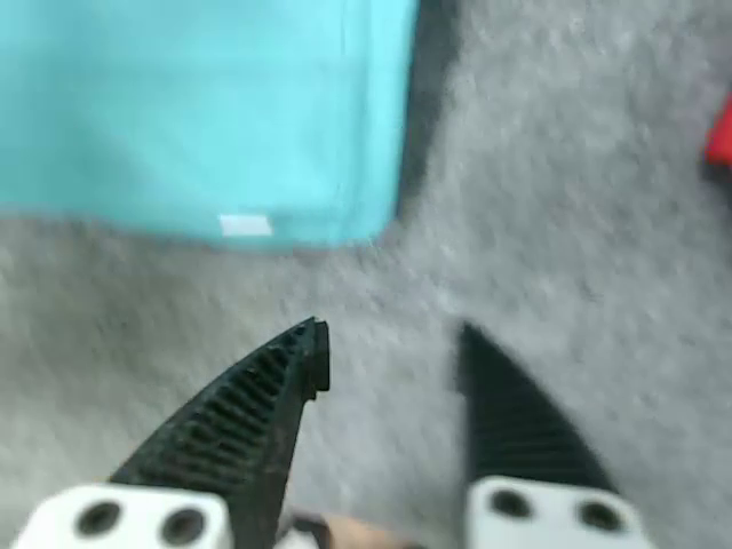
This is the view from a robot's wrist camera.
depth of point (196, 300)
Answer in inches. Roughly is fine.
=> 8
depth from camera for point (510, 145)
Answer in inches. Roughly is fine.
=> 7
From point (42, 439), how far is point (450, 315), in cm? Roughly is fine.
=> 17
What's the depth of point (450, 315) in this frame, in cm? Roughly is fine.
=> 19
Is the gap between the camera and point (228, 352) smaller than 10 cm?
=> no
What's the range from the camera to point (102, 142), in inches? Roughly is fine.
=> 7
